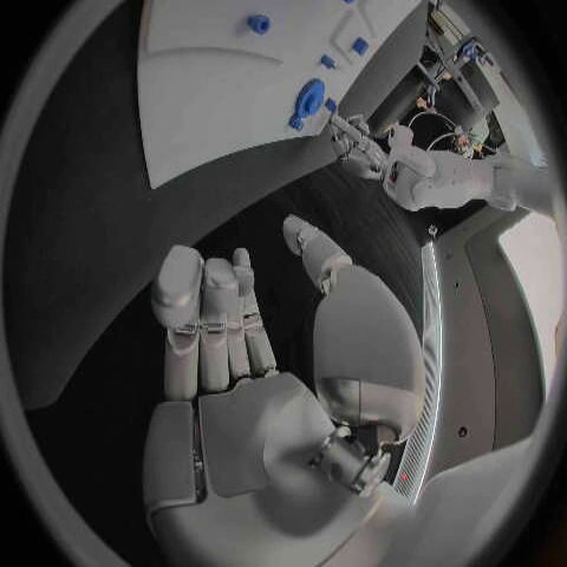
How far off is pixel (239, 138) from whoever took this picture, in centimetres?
About 18 cm.
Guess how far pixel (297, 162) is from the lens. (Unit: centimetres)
About 40 cm.
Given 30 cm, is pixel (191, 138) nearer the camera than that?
Yes.
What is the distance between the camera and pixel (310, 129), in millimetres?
About 284 mm.
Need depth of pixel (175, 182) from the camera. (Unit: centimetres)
About 16 cm.
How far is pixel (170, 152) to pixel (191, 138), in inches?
About 1 in.
